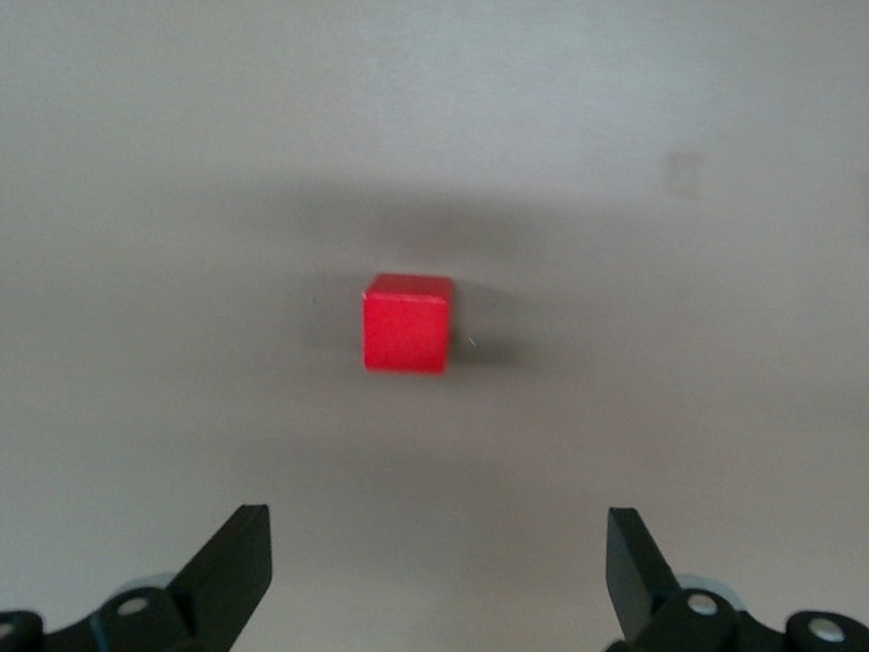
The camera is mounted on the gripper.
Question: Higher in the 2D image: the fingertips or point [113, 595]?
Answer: the fingertips

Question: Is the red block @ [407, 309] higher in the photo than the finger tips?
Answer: yes

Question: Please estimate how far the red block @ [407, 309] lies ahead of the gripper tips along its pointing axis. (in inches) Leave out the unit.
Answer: 6.8

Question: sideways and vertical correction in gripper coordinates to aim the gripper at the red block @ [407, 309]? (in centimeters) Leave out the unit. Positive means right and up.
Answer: (-3.0, 4.5)

